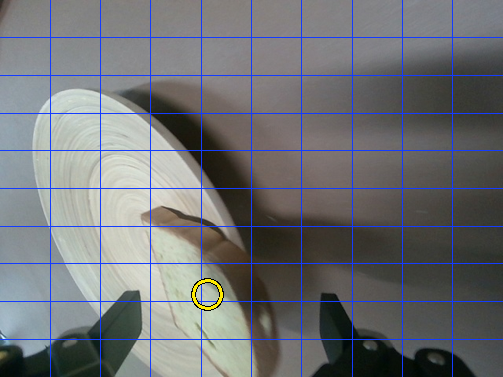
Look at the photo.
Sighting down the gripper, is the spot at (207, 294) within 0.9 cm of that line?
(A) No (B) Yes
(A) No
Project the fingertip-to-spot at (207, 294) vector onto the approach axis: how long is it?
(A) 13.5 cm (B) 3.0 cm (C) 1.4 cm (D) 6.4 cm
(B) 3.0 cm
